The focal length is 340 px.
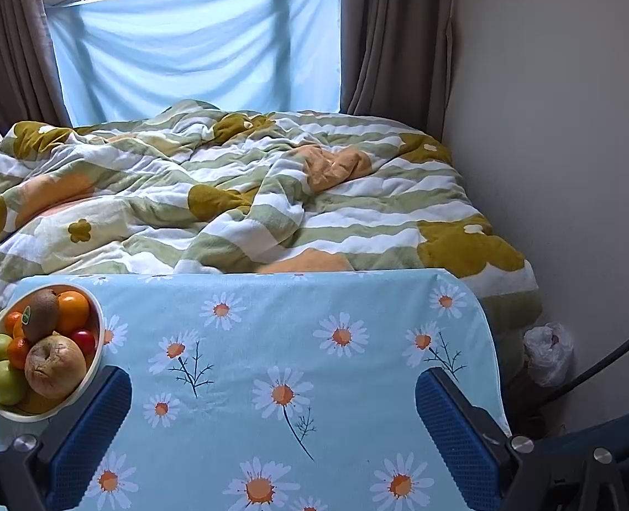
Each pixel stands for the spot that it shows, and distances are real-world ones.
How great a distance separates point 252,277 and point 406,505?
33.4 cm

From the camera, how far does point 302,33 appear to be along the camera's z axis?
1.26 metres

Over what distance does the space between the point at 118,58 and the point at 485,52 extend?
1499 mm

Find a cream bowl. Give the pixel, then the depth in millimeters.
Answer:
[99, 340], 312 millimeters

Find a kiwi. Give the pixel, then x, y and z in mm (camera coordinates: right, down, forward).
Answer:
(41,311), at (-292, 57, 275)

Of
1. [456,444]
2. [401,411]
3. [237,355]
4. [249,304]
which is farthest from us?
[249,304]

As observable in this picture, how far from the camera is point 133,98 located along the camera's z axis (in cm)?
131.7

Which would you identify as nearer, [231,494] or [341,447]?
[231,494]

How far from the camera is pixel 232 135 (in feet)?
3.64

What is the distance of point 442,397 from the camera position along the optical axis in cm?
9.4

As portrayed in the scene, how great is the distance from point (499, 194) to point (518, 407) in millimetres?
648

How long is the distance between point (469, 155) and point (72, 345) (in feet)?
4.22

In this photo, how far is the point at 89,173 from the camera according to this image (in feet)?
2.67

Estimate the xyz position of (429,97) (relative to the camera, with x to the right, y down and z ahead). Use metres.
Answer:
(0.515, -0.685, 1.311)

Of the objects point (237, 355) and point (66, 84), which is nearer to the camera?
point (237, 355)

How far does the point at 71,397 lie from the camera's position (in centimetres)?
26.0

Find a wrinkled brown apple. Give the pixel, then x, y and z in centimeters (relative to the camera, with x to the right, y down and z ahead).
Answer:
(56, 366), at (-25.2, 10.8, 25.0)

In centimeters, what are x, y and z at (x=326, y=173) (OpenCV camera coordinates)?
(3.7, -22.4, 91.4)

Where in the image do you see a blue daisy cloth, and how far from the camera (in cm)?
[270,340], 37.6 cm

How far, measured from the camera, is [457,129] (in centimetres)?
119.3

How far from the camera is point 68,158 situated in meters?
0.78
